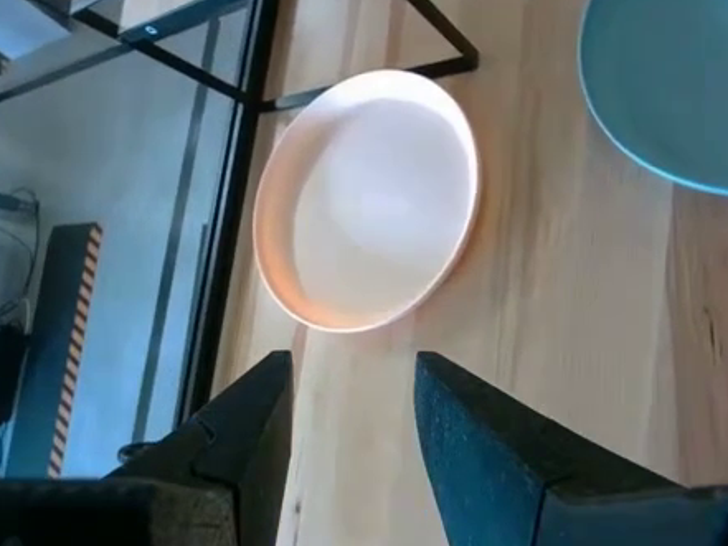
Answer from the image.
<question>From the camera's point of view, is the peach plate at 368,197 more than 20 centimetres away?</question>
<answer>Yes.</answer>
<question>Range to point 601,200 (centimetres)? Round it. Say it as you would aloud.</question>
<answer>Thirty centimetres.</answer>
<question>Determine whether point 22,462 is positioned farther from the camera than point 680,104.</question>
<answer>Yes.</answer>
<question>Ranking point 438,541 and point 349,365 by distance from the camera, which comes out farther?</question>
<answer>Point 349,365.</answer>
<question>Estimate the distance from the camera to point 165,347. Use centimetres. Round it. Say it as you would aloud.</question>
<answer>One hundred ninety centimetres.</answer>
<question>Based on this photo, what's the distance between the peach plate at 368,197 and point 537,531 (centimetres)? Round it. Say it as you would aloud.</question>
<answer>Thirty-four centimetres.</answer>
<question>From where this photo was taken, how far away is point 537,531 (centimetres)? Round it. Say it as you would aloud.</question>
<answer>Six centimetres.</answer>
